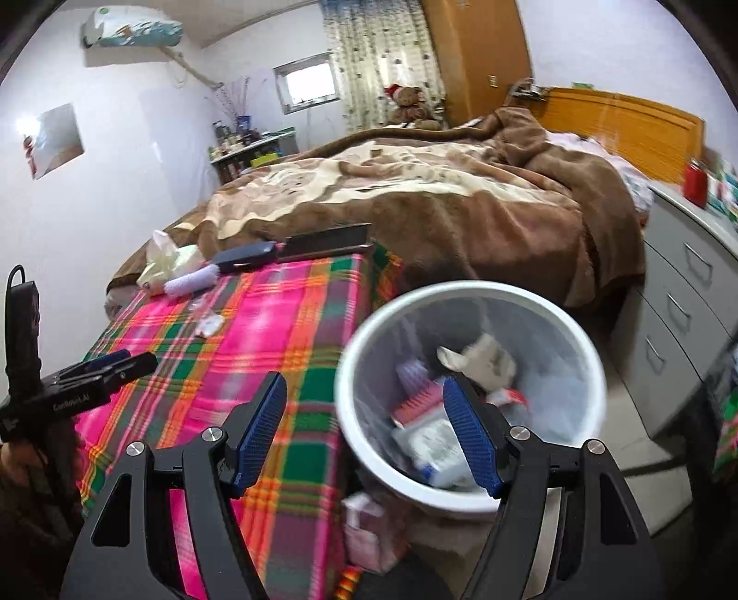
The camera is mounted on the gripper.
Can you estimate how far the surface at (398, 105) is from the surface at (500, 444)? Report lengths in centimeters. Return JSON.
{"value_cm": 269.6}
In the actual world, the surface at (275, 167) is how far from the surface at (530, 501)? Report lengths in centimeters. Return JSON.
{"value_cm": 182.3}
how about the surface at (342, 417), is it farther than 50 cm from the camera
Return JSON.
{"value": false}
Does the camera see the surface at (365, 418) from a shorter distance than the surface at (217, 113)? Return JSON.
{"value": true}
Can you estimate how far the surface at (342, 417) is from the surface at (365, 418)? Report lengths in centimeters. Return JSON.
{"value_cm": 3.8}
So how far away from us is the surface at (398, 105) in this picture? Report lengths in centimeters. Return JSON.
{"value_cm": 204.0}
